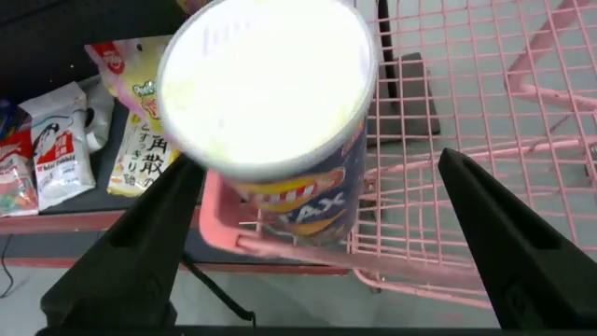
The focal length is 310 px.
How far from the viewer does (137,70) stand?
0.351 metres

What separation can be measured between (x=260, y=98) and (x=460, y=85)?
1113mm

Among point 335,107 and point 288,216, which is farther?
point 288,216

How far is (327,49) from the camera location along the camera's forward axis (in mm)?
97

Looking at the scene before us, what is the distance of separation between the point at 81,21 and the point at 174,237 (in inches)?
23.86

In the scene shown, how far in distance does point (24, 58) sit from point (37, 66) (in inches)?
1.00

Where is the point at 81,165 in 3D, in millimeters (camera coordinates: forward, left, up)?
(552, 387, 3)

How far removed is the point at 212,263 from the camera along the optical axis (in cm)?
88.1

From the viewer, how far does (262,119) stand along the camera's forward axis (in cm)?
9.2

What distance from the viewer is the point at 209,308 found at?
0.894 meters

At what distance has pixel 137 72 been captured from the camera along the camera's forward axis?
1.156ft

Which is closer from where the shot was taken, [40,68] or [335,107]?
[335,107]

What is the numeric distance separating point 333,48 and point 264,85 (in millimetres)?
25

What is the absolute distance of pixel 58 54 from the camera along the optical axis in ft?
1.983

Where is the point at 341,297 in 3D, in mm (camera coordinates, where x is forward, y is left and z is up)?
(833, -121, -352)

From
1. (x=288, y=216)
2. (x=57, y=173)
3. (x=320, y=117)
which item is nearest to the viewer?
(x=320, y=117)

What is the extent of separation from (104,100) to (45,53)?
0.147 m

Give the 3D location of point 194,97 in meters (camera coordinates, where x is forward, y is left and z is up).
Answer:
(0.097, 0.032, 0.022)

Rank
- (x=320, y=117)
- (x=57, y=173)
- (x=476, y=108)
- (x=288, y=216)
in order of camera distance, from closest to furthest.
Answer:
(x=320, y=117) < (x=288, y=216) < (x=57, y=173) < (x=476, y=108)

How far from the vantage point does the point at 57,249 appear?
107.2 cm

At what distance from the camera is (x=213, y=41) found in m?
0.104

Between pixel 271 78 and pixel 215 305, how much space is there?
0.932 metres

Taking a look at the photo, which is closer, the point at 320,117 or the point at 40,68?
the point at 320,117
